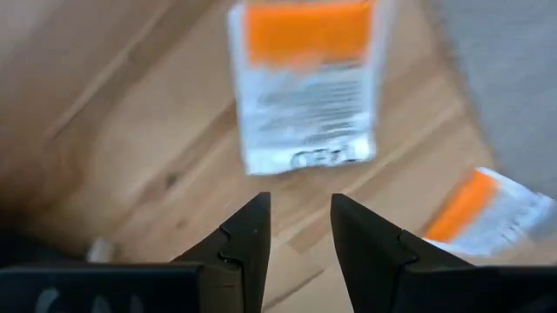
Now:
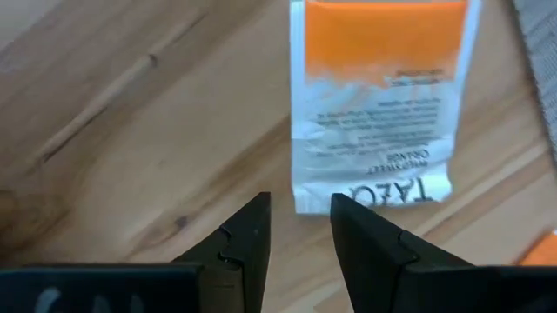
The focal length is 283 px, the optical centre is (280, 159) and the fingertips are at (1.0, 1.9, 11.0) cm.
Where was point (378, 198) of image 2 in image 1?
[317, 160]
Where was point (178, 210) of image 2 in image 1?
[168, 170]
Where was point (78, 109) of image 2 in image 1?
[75, 97]
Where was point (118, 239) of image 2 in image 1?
[123, 195]
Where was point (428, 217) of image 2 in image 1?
[359, 175]
